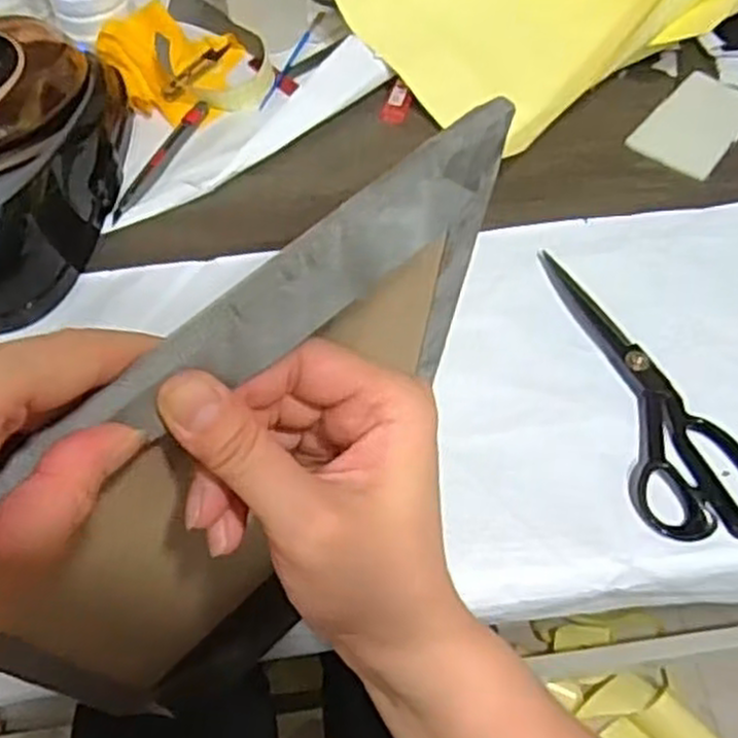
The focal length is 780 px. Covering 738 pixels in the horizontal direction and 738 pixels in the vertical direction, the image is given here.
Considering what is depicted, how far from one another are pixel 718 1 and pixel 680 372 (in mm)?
361

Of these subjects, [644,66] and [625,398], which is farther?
[644,66]

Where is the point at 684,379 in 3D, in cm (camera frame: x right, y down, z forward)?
(22.6, 0.8, 57.7)

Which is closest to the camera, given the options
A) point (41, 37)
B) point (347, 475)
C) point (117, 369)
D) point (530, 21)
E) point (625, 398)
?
point (117, 369)

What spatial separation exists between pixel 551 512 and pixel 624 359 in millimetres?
125

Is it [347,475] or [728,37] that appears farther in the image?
[728,37]

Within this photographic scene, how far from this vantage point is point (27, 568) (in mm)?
182

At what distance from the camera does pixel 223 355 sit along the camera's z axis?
0.229 m

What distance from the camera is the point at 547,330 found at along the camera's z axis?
1.950ft

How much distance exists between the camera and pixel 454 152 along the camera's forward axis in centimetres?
26.5

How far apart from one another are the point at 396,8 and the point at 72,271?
37.2cm

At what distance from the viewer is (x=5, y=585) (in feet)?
0.584

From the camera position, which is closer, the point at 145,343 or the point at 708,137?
the point at 145,343

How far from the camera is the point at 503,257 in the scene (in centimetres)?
62.7

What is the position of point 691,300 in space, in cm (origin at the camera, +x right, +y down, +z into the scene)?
(24.1, -5.1, 60.4)

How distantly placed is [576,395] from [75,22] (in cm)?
58.6

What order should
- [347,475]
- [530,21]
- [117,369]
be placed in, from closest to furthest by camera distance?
[117,369], [347,475], [530,21]

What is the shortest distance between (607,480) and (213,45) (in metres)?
0.566

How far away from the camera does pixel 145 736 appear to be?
20.45 inches

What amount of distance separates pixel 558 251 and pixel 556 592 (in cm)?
26.8

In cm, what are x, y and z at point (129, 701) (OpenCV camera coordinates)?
(-13.4, 18.6, 42.8)

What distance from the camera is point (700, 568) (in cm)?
49.9

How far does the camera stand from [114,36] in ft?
2.404
